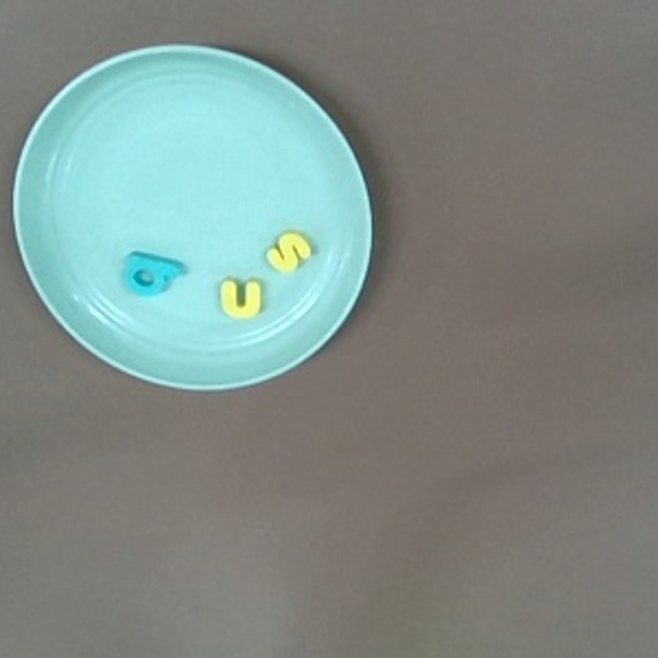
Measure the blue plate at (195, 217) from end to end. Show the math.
Physical size ≈ 19.8 cm
Edge pixels: (16, 217), (370, 217)
Size in the image = 370 - 16 = 354 px
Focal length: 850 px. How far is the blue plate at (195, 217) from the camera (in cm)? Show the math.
Distance = focal length · physical size / size in the image = 850 · 19.8 / 354 = 47.5 cm
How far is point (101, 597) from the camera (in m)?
0.623
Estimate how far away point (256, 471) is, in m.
0.577
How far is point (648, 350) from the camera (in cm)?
54.6
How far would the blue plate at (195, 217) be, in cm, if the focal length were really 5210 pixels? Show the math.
Distance = focal length · physical size / size in the image = 5210 · 19.8 / 354 = 291.4 cm
